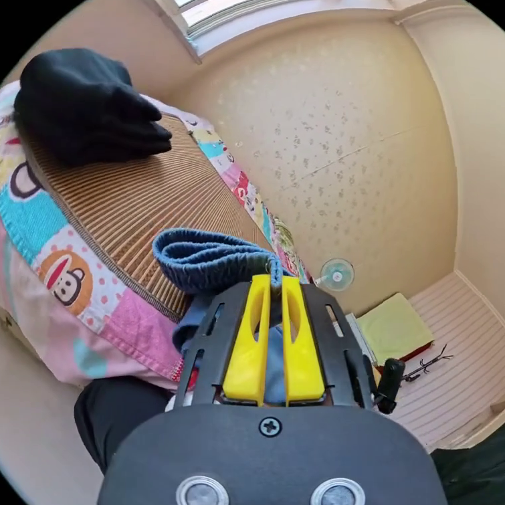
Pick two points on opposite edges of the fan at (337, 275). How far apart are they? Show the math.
Actual span ≈ 33.7 cm
Opposite edges: (321, 267), (351, 283)
Span in pixels = sqrt((351 - 321)^2 + (283 - 267)^2) = 34 px
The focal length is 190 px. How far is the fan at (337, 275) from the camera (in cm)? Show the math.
Depth = focal length * actual span / span in pixels = 190 * 33.7 / 34 = 188.3 cm
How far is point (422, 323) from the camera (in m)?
2.007
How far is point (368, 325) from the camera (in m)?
2.410
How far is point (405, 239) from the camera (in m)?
1.923
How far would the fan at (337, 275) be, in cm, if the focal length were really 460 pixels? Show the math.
Depth = focal length * actual span / span in pixels = 460 * 33.7 / 34 = 455.9 cm
